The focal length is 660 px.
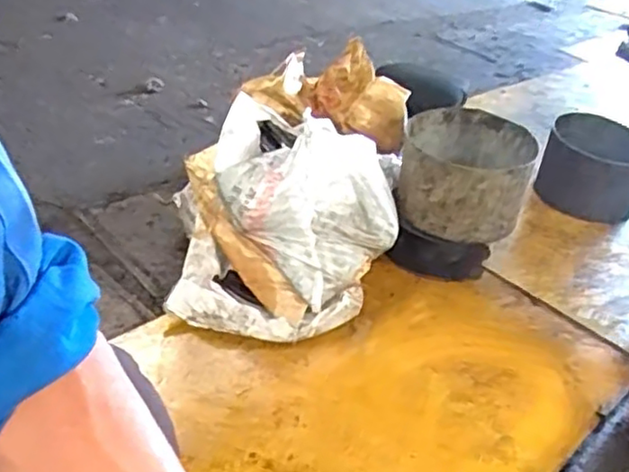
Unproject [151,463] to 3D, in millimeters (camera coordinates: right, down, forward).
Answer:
(-92, 128, 376)

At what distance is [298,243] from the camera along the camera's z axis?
4.276 ft

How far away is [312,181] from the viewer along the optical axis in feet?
4.500

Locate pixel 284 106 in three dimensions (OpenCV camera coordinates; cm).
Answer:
(-6.5, -28.4, 146.2)

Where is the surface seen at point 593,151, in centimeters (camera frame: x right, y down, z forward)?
(72.1, -21.8, 171.7)

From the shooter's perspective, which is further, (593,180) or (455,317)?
(593,180)

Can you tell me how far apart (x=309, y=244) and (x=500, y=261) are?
51.7cm

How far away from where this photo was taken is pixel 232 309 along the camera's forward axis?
1.256 meters

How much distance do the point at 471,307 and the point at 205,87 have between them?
115.3 centimetres

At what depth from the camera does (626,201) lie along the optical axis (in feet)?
5.641

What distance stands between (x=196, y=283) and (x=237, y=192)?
196 millimetres

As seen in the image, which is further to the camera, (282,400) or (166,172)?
(166,172)

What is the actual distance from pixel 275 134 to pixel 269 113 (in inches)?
1.91

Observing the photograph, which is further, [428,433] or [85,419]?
[428,433]

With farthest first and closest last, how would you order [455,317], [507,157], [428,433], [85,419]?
[507,157]
[455,317]
[428,433]
[85,419]

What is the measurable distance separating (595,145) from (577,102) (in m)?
0.815

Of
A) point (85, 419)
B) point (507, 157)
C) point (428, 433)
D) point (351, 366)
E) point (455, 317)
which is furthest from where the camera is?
point (507, 157)

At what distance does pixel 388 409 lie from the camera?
1.178 metres

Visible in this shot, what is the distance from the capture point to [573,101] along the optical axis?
246.7 centimetres

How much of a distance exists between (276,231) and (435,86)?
0.750 meters

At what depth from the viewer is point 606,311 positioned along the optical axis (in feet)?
4.768

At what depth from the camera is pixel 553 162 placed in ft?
5.741

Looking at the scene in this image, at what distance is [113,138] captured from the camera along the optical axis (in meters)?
1.808
